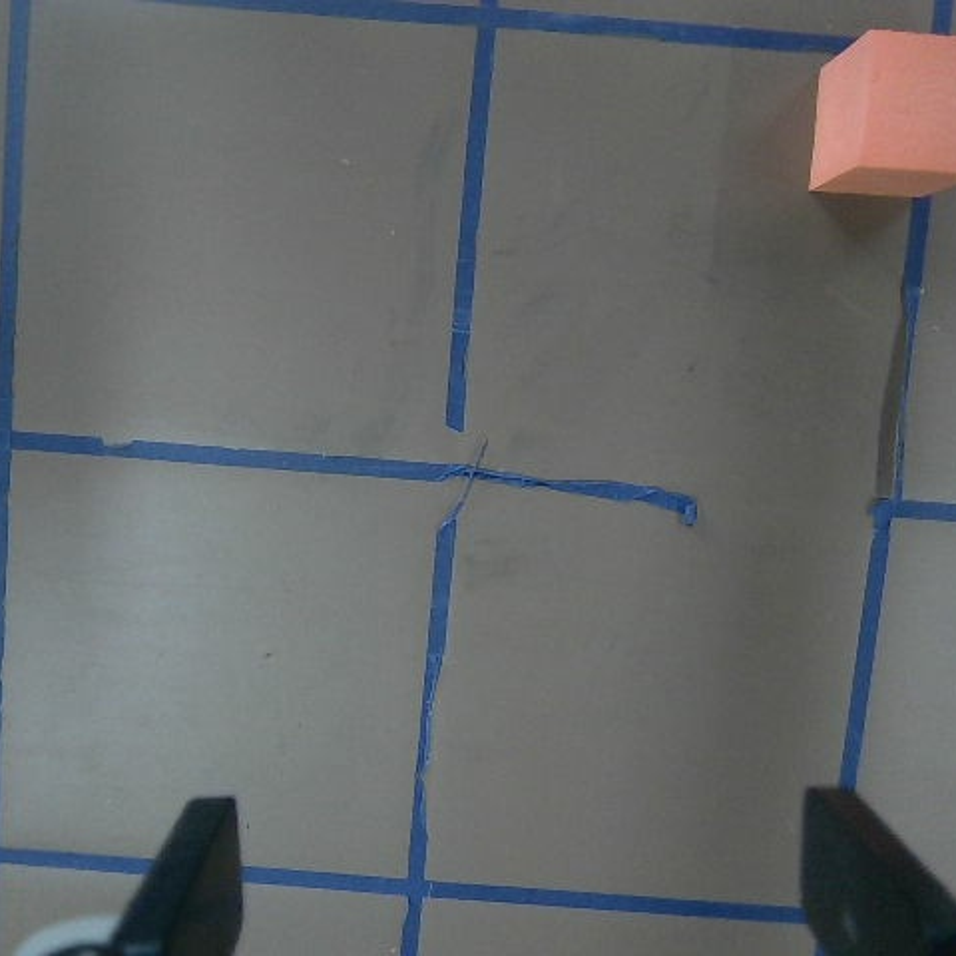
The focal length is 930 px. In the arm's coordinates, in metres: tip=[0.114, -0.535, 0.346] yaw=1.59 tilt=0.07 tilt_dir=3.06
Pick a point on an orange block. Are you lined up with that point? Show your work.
Orange block: pixel (901, 128)
Where the gripper would land: (470, 562)
Gap right in the image: about 0.202 m
Gap up in the image: about 0.207 m
Image right, in the arm's axes = (cos(yaw), sin(yaw)) = (cos(1.59), sin(1.59)) = (-0.019, 1.000)
Image up, in the arm's axes = (-sin(yaw), cos(yaw)) = (-1.000, -0.019)
Move = gap right * image right + gap up * image up = 0.202 * (-0.019, 1.000) + 0.207 * (-1.000, -0.019) = (-0.211, 0.198) m
New position = tip + move = (0.114, -0.535) + (-0.211, 0.198) = (-0.097, -0.337) m
Distance to move = sqrt((-0.211)^2 + 0.198^2) = 0.289 m
Lined up (within 0.02 m)? 0.289 >= 0.02, so no
